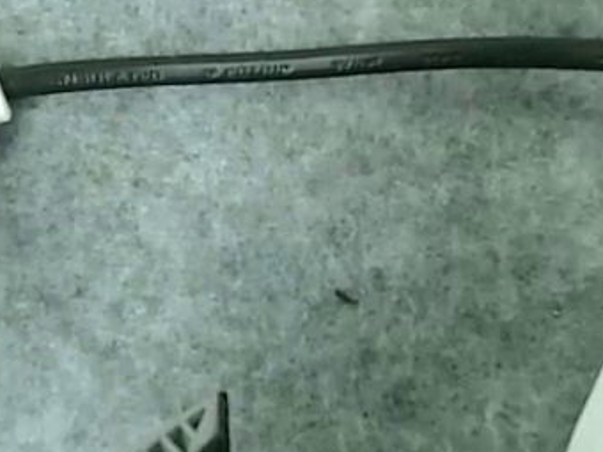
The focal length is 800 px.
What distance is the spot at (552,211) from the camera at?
15.1 centimeters
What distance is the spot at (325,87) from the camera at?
15.0 centimeters
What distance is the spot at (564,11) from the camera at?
15.4 centimeters
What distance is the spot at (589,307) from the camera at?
14.9 centimeters
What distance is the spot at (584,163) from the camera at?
15.2 centimeters
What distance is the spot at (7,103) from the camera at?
14.6 centimeters
